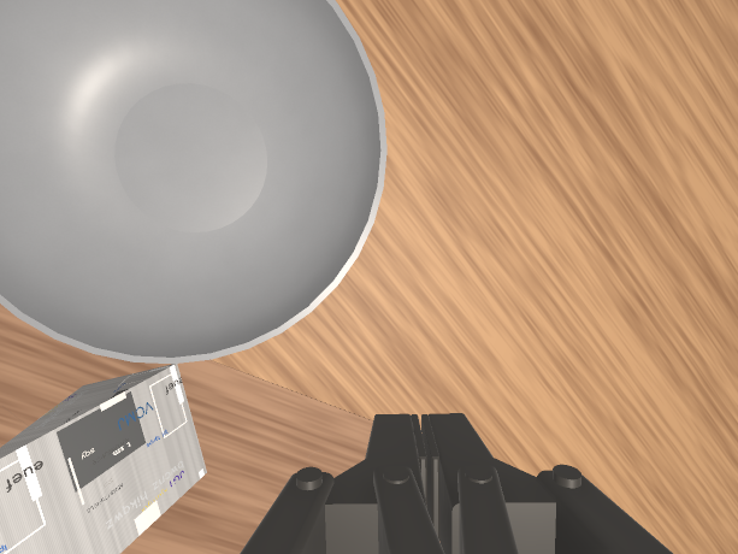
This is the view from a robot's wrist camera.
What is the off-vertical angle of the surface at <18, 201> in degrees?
41

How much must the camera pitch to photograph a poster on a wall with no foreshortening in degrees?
79

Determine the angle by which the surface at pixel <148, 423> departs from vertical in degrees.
28

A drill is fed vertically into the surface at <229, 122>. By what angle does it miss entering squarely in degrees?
0

